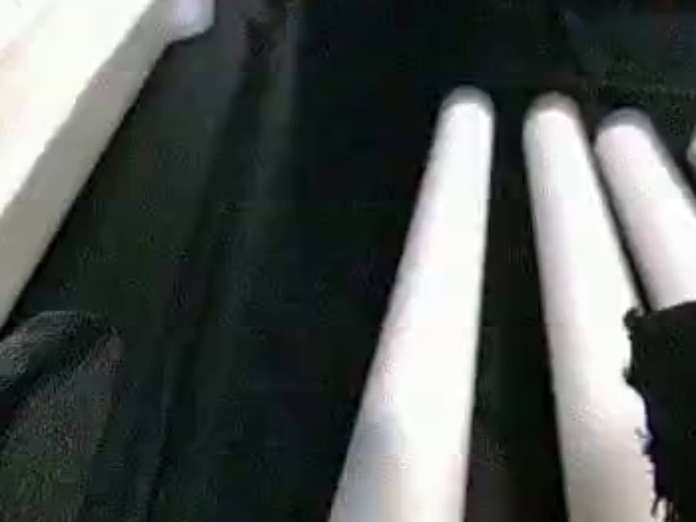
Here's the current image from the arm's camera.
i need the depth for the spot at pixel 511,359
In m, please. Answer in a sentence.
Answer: Relative to the camera, the spot at pixel 511,359 sits at a depth of 0.299 m.
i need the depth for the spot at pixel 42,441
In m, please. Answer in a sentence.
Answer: Relative to the camera, the spot at pixel 42,441 sits at a depth of 0.076 m.
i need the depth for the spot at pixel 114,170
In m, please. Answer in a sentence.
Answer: Relative to the camera, the spot at pixel 114,170 sits at a depth of 0.381 m.
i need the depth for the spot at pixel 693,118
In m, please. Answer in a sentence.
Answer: Relative to the camera, the spot at pixel 693,118 sits at a depth of 0.459 m.
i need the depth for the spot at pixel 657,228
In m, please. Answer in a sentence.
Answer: Relative to the camera, the spot at pixel 657,228 sits at a depth of 0.322 m.
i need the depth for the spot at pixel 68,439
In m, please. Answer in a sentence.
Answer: Relative to the camera, the spot at pixel 68,439 sits at a depth of 0.081 m.
